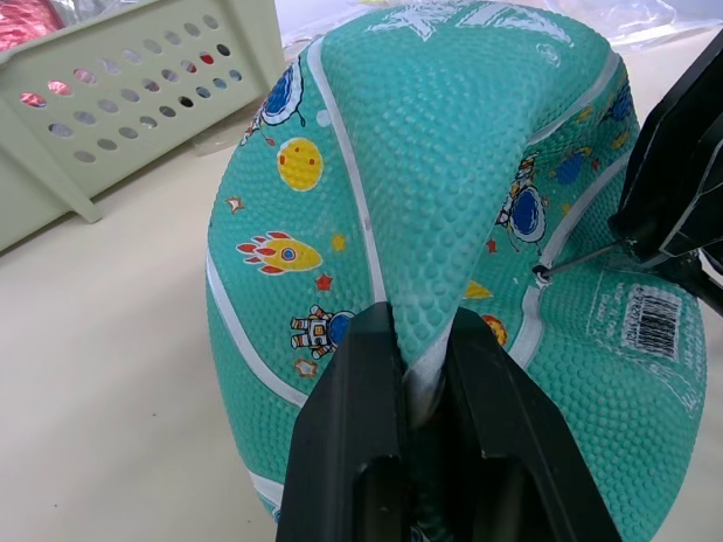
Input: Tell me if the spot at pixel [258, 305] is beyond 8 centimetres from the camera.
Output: Yes.
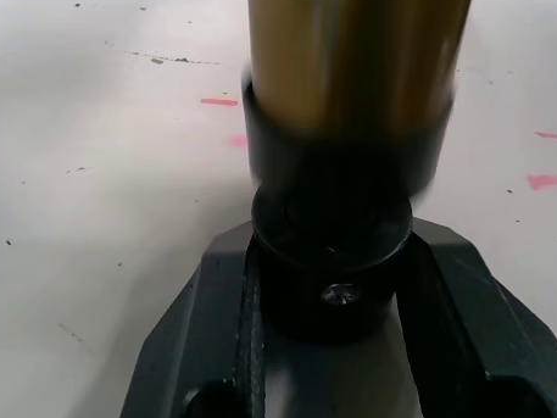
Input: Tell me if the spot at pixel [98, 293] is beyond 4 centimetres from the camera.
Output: Yes.
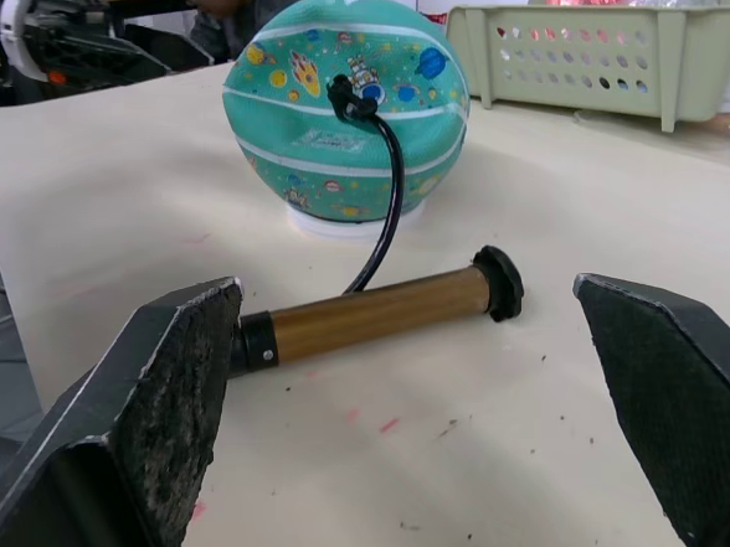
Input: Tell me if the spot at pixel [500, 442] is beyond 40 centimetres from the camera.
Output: No.
